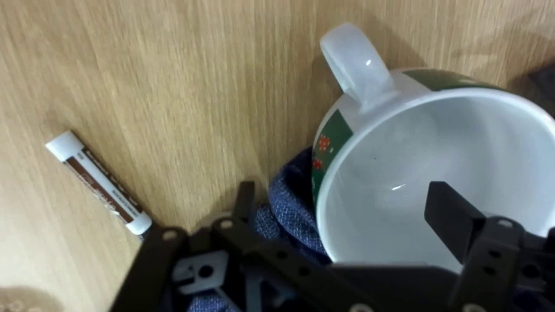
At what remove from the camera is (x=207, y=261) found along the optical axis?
112mm

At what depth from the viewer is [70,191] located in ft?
0.81

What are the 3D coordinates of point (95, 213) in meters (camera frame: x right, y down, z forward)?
(-0.148, 0.045, 0.255)

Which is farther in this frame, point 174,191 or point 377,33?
point 174,191

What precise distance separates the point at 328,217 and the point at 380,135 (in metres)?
0.09

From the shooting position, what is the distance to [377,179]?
0.739 feet

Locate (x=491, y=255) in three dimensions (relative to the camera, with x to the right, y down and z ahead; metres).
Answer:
(0.060, 0.028, 0.091)

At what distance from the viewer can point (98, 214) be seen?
25.5cm

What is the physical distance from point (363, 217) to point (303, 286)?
0.447 feet

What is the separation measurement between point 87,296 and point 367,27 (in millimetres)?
330

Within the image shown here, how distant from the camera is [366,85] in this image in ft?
0.43

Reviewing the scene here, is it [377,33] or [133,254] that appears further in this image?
[133,254]

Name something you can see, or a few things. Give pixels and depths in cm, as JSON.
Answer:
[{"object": "cup", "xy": [427, 143], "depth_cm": 21.8}, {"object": "marker", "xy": [100, 184], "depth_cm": 22.4}, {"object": "tabletop", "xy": [195, 87], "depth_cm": 20.8}]

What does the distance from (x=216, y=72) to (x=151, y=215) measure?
13.0 centimetres

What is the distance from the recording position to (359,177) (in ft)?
0.73

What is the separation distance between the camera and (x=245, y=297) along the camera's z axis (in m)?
0.10

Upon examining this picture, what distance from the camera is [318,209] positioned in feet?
0.45

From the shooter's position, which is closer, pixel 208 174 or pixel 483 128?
pixel 483 128
